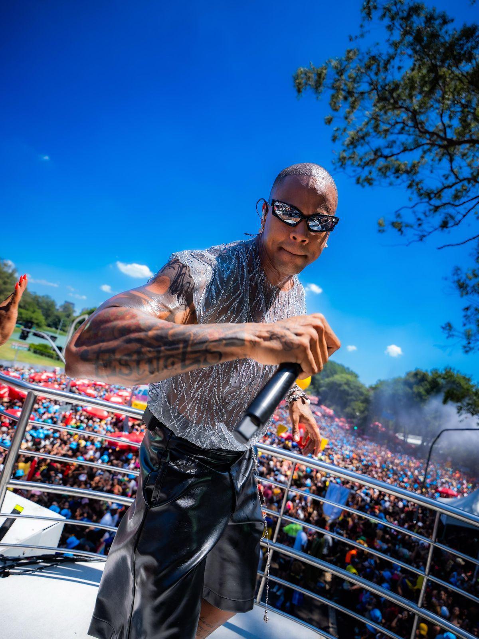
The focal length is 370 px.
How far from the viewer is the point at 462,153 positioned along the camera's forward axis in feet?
25.9

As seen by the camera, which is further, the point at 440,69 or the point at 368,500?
the point at 368,500

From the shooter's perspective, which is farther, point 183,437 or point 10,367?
point 10,367

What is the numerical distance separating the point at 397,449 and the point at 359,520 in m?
35.4

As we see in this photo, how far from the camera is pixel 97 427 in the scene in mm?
13992

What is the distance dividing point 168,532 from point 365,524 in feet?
32.0

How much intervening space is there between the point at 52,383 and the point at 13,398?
555 cm

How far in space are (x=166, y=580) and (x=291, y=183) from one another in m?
1.37

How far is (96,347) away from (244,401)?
2.17 ft

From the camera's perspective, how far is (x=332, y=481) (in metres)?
11.7

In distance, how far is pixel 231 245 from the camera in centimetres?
146

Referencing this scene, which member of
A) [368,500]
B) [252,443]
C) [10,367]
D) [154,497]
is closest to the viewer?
[154,497]

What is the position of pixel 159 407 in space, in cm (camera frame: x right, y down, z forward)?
(-29, 32, 132)

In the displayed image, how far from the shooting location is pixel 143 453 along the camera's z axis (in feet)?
4.41

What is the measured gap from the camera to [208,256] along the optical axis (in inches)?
52.0

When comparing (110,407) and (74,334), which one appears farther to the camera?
(110,407)

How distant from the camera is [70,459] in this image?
91.0 inches

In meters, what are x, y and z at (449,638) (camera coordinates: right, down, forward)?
(3.14, 4.76, 5.49)

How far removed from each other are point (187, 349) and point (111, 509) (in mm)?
8048

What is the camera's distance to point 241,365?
4.35ft

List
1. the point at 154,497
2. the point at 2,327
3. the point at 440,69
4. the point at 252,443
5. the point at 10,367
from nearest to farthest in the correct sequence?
the point at 154,497 → the point at 252,443 → the point at 2,327 → the point at 440,69 → the point at 10,367

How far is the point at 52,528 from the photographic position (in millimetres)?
3010

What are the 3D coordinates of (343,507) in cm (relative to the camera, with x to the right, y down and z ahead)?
(66, 119, 232)
